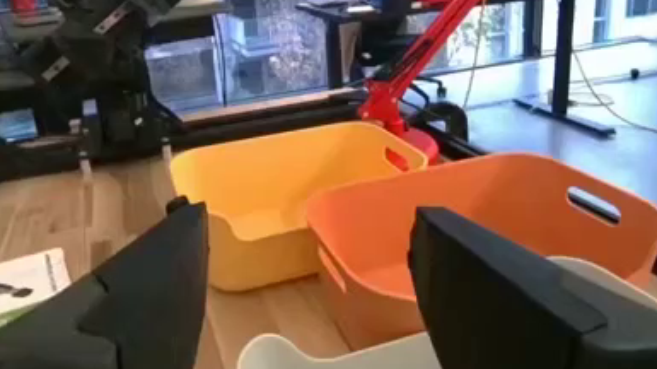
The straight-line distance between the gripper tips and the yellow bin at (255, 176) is 44.0 cm.
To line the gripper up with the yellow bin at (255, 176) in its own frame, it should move 1.7 cm to the left and 18.3 cm down.
